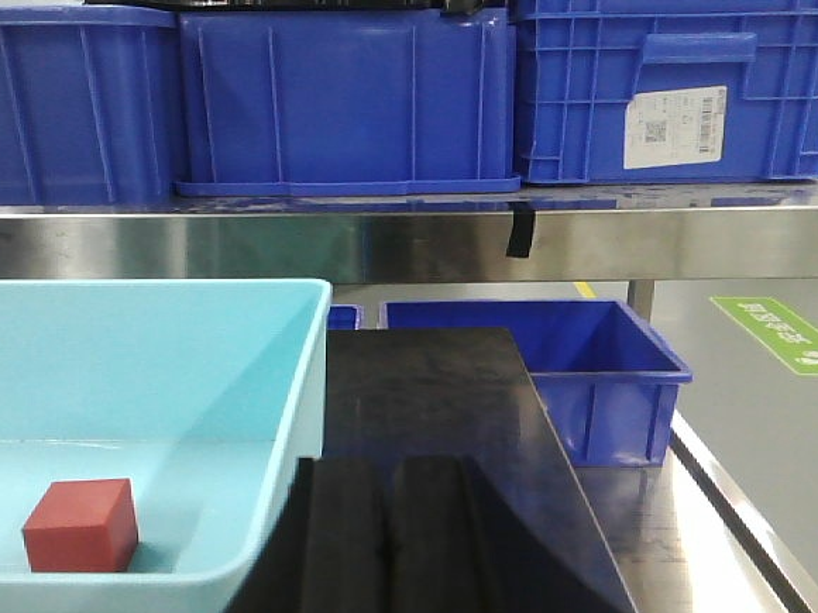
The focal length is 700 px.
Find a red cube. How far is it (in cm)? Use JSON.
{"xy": [81, 529], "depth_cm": 28.1}
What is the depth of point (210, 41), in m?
0.67
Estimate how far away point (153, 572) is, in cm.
31.5
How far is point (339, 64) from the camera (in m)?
0.68
